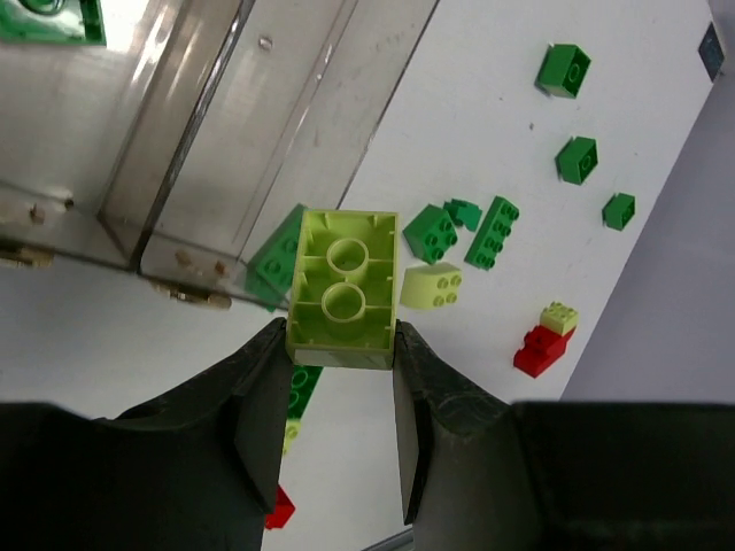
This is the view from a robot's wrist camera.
estimated depth of the surface at (x=207, y=231) (m) ... 0.243
depth reading for the surface at (x=103, y=466) (m) ... 0.046
the surface at (x=639, y=379) camera distance (m) ... 0.699
the surface at (x=696, y=266) camera range (m) ... 0.661
the surface at (x=688, y=282) depth estimate (m) ... 0.666
